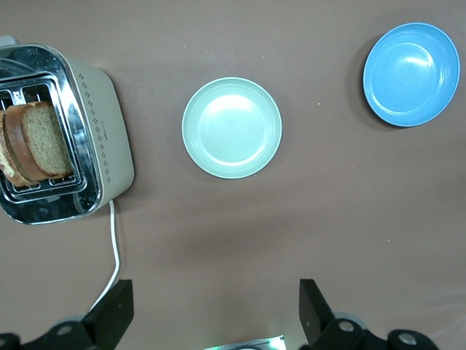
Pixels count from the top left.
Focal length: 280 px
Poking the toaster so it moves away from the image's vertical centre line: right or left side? right
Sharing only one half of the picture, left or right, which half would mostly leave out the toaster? right
